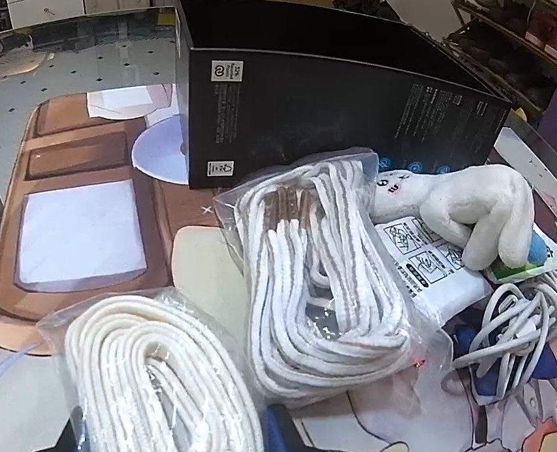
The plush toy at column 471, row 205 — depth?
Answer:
~15.1 cm
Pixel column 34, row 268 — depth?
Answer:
~14.8 cm
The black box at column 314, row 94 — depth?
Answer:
~16.8 cm
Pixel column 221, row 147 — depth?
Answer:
~17.4 cm
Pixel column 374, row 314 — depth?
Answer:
~12.9 cm
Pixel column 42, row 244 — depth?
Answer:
~15.8 cm
